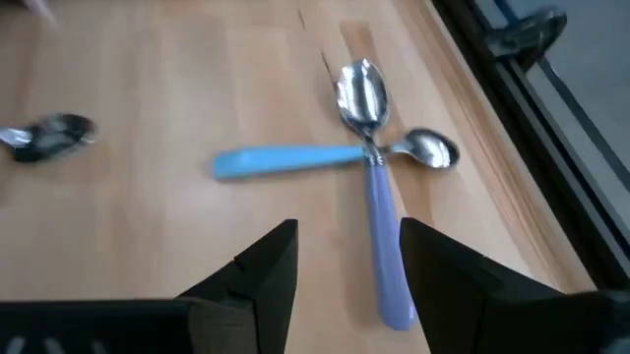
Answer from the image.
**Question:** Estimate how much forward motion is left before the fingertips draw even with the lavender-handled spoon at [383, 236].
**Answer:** 5.2 cm

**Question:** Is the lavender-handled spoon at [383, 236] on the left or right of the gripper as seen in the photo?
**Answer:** Right

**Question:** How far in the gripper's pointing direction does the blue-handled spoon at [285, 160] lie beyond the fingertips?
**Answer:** 7.7 cm

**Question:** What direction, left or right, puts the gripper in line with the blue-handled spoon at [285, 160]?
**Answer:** Left

